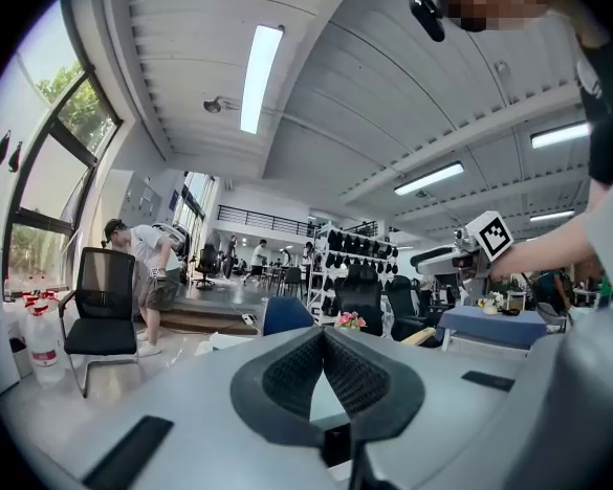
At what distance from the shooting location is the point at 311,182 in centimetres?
343.6

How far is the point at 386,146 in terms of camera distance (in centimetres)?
196.7

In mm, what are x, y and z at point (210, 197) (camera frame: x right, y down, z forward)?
(-3816, -1878, 5707)

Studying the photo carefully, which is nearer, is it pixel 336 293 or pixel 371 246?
pixel 336 293

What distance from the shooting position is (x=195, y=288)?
348.6 centimetres

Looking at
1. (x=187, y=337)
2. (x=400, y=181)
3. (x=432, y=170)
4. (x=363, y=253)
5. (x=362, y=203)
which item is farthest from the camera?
(x=362, y=203)

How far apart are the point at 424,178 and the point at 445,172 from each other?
1.061 feet

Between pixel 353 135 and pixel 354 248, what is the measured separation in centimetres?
207.7

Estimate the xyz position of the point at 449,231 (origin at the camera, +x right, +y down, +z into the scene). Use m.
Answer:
(4.524, -0.447, 3.942)

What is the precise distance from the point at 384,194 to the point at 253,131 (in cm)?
293.8

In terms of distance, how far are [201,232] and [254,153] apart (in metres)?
4.525

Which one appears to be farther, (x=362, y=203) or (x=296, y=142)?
(x=362, y=203)

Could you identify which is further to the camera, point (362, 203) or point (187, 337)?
point (362, 203)

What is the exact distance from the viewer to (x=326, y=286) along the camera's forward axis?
2825 millimetres

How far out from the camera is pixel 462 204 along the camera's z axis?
2.562m

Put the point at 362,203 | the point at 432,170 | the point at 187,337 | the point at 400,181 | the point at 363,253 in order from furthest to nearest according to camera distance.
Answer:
the point at 362,203 → the point at 363,253 → the point at 400,181 → the point at 432,170 → the point at 187,337

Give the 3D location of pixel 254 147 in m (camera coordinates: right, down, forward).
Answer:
(-0.915, -1.671, 2.435)

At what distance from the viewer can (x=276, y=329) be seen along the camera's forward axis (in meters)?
1.019

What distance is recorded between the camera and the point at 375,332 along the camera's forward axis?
1251 millimetres

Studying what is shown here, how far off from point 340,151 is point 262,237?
13.310ft

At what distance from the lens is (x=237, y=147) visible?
2.452m

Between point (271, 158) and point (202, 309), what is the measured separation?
2.931 m

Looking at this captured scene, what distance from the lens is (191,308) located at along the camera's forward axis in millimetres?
2276
